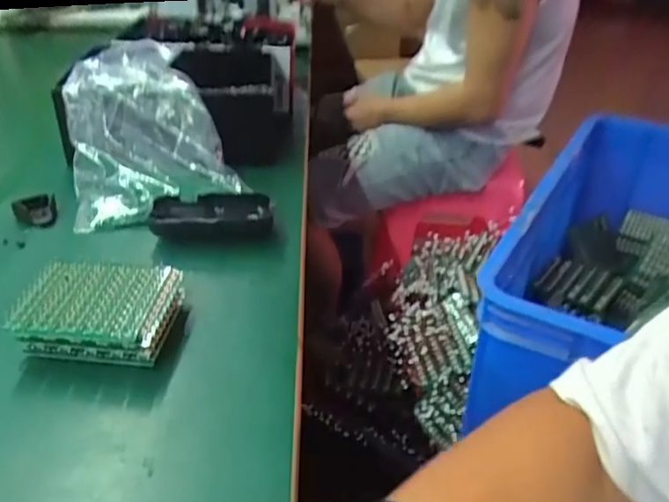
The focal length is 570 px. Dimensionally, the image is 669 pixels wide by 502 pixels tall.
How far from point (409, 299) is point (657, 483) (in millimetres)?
657

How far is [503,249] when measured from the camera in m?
0.59

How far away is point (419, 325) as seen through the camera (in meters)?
0.80

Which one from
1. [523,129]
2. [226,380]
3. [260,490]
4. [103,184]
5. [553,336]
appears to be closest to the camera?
[260,490]

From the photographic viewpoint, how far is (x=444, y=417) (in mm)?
766

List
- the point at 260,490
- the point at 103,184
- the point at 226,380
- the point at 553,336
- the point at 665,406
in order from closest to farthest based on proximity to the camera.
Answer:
the point at 665,406 → the point at 260,490 → the point at 226,380 → the point at 553,336 → the point at 103,184

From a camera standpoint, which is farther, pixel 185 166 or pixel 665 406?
pixel 185 166

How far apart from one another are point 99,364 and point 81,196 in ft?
0.79

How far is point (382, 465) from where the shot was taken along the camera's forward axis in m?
0.79

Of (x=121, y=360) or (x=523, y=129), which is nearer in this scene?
(x=121, y=360)

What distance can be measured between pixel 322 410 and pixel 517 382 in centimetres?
34.7

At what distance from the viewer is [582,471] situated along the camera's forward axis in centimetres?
30.4

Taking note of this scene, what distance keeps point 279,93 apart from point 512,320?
0.43 metres

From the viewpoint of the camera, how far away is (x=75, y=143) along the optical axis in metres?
0.59

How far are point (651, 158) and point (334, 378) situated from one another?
0.62m

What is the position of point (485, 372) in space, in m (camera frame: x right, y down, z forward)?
(0.154, 0.124, 0.585)

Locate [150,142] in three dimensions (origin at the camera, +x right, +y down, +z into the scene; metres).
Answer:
(-0.192, -0.114, 0.600)

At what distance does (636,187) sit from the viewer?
924 millimetres

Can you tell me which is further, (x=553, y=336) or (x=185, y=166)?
(x=185, y=166)

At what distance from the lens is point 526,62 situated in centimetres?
114.0

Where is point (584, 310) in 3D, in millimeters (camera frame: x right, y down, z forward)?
(359, 86, 826)

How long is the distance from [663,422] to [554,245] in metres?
0.58

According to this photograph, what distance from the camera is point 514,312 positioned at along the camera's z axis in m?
0.54
